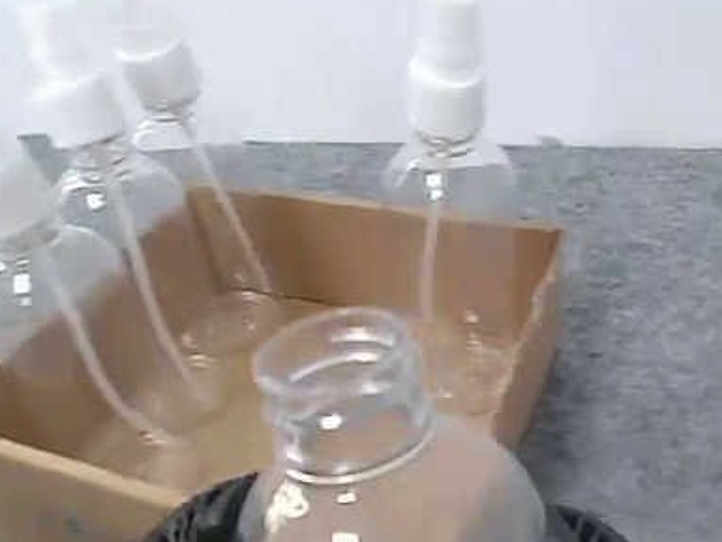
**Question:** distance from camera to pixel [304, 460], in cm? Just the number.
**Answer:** 10.9

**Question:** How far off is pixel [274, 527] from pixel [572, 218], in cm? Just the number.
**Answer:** 29.9

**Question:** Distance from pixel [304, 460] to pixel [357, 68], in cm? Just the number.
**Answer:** 38.0

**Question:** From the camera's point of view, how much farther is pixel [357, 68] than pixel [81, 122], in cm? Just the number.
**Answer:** 20.2

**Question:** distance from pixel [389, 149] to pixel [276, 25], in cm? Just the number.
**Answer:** 9.2

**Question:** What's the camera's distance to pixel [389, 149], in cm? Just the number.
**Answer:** 49.5

